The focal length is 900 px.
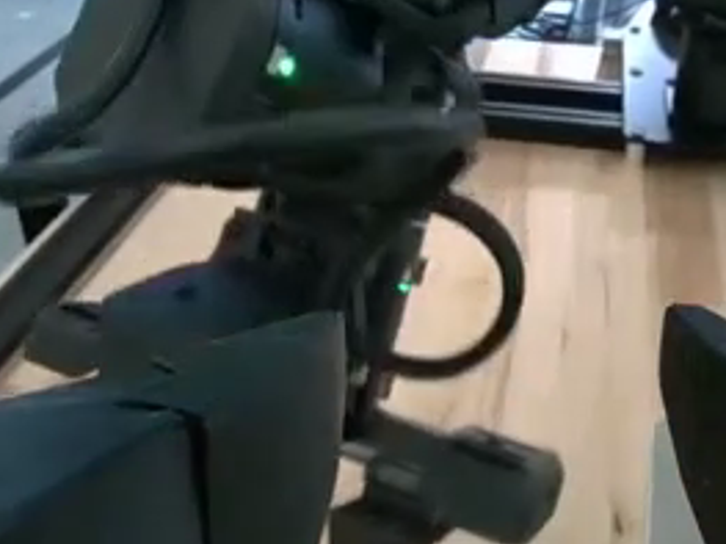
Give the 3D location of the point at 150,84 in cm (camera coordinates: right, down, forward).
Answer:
(-5.0, -4.5, 21.1)

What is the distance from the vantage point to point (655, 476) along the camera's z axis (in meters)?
0.390

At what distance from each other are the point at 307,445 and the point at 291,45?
14.2 cm

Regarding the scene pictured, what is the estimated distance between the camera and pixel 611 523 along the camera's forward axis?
14.71 inches

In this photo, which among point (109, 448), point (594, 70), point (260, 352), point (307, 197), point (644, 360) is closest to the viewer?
point (109, 448)

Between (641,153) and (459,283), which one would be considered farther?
(641,153)

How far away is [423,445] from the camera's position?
0.272m

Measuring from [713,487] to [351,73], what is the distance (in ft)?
0.535

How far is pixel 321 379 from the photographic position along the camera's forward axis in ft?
0.305

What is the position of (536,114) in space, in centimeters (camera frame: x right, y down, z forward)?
(12.7, -11.5, 63.9)

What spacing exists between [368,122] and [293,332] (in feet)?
0.451

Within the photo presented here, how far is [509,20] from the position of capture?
25.4 centimetres

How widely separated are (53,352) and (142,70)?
12.5cm

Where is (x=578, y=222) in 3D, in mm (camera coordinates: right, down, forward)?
(136, -32, 554)

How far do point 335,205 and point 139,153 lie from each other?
69 mm

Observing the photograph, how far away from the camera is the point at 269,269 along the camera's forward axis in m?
0.260

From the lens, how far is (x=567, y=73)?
701 millimetres

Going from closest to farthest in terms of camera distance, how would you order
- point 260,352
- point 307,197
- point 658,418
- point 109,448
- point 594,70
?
1. point 109,448
2. point 260,352
3. point 307,197
4. point 658,418
5. point 594,70

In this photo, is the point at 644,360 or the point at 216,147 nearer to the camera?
the point at 216,147

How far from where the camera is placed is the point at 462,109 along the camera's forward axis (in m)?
0.272

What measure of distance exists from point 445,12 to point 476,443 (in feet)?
0.415

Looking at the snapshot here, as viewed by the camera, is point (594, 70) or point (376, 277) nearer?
point (376, 277)

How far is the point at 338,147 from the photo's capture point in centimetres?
22.4
